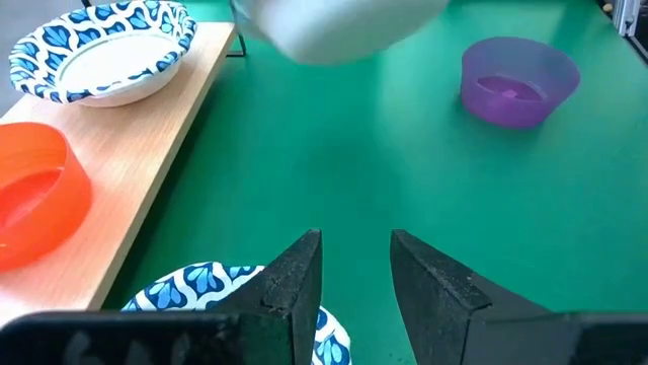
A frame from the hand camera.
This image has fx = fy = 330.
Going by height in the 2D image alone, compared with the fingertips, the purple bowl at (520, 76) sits higher.
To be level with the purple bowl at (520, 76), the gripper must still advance 12in.
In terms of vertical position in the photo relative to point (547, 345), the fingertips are further up.
